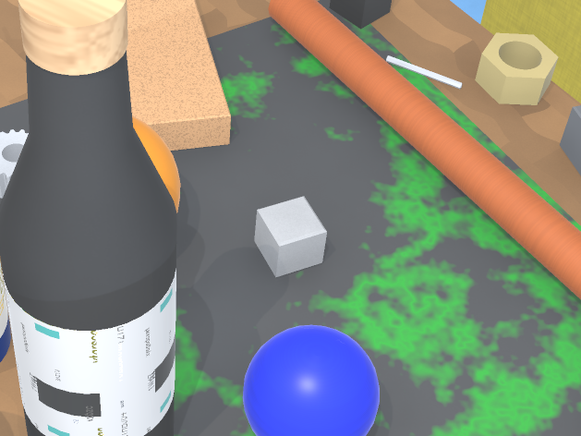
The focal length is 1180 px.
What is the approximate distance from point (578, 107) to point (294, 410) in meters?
0.26

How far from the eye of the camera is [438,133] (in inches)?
24.08

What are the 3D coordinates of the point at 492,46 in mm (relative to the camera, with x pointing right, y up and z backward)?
(115, 97, -671)

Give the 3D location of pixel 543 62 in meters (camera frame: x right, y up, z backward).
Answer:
(0.143, 0.088, -0.665)

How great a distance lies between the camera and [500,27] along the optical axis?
3.770ft

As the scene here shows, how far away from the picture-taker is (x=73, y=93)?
1.113 feet

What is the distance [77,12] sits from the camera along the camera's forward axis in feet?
1.07

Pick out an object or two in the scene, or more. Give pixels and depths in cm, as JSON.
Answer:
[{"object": "nut", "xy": [515, 68], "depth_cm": 65.9}, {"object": "ball", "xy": [310, 387], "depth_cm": 46.3}, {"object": "box", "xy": [175, 74], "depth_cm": 62.9}]

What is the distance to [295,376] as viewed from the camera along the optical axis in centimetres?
46.5

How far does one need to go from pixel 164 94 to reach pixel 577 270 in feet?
0.75

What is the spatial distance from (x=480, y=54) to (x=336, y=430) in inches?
12.16

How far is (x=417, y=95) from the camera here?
24.71 inches

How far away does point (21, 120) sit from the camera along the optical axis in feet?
2.06

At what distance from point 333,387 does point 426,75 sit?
26.7 cm

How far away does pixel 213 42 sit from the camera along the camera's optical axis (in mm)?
683
